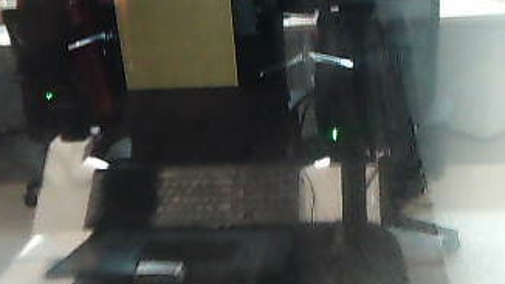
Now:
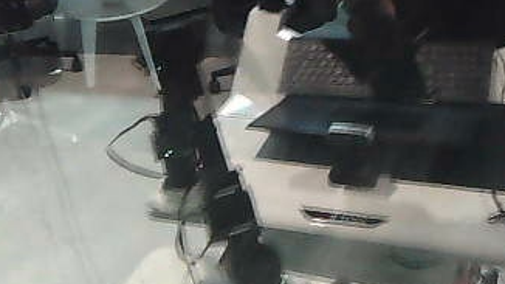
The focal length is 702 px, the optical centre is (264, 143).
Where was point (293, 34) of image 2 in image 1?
[99, 164]
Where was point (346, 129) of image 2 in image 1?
[154, 269]
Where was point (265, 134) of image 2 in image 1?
[69, 279]
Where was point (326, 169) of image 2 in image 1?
out of view
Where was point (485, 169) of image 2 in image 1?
out of view
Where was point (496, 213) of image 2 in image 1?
out of view
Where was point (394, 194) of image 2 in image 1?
out of view
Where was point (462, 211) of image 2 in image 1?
out of view
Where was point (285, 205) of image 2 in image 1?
out of view
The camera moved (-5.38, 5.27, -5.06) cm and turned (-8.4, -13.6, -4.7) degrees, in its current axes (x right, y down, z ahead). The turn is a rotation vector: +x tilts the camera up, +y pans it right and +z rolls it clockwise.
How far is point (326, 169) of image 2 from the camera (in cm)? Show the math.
Same point in image 1: out of view, so can't triangulate
Estimated depth: about 130.3 cm
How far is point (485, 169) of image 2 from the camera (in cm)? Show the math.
Same point in image 1: out of view, so can't triangulate
Estimated depth: about 121.1 cm
